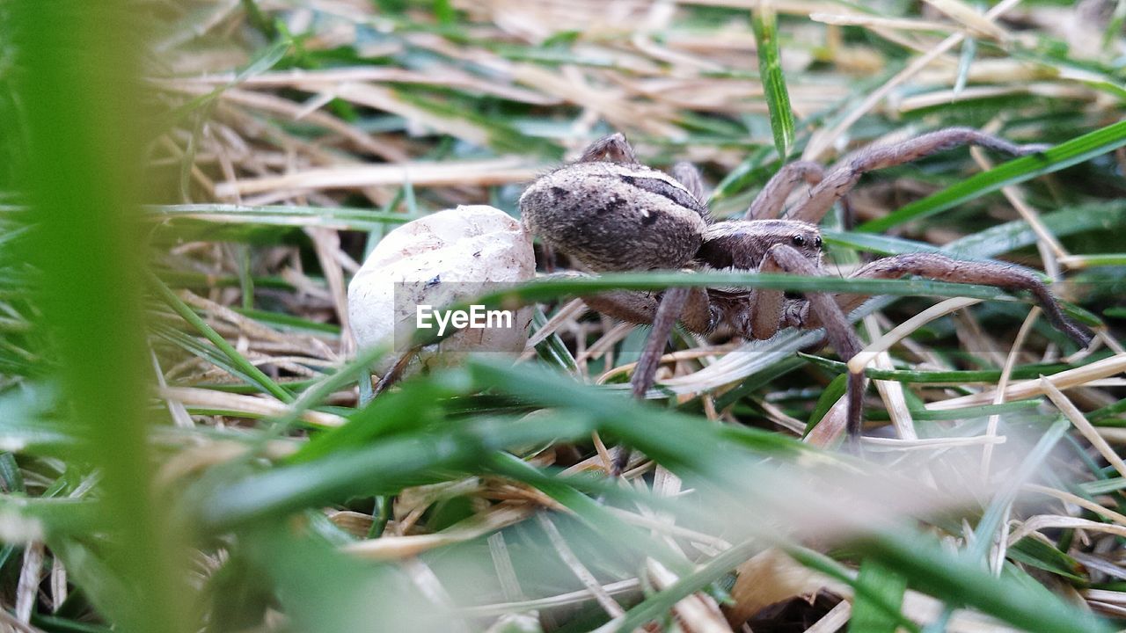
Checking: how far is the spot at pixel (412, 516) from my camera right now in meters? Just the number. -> 0.035
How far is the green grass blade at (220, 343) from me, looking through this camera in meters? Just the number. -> 0.039
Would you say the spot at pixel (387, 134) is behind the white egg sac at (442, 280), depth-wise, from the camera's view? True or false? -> True.
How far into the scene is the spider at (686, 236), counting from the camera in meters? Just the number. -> 0.049
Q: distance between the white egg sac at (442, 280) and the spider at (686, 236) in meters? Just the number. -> 0.016
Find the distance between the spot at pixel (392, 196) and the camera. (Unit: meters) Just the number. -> 0.058
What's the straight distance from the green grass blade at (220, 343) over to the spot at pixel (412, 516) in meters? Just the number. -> 0.012
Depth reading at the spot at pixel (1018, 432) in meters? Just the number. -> 0.039
